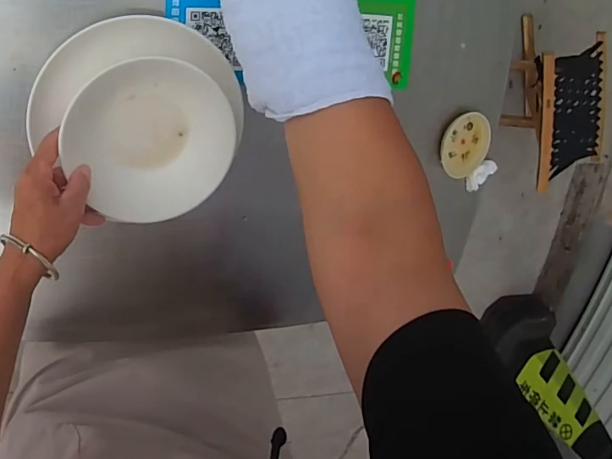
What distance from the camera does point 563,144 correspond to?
1.194m

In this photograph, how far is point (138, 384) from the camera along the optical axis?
66.2 cm

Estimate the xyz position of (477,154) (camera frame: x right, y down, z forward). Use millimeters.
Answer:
(263, -97, 756)

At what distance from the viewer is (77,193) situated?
0.442m

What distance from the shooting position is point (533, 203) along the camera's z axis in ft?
5.493

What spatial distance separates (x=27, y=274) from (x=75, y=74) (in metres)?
0.201

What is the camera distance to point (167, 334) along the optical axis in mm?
728

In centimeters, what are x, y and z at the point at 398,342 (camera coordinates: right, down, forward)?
(5.4, 6.3, 28.8)

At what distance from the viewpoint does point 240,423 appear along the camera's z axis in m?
0.651

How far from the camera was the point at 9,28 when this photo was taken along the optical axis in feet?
1.365

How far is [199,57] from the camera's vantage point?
0.476 meters

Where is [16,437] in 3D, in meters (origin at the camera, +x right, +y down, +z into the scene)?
(-0.328, 0.278, 0.545)

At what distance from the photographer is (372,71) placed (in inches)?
14.25
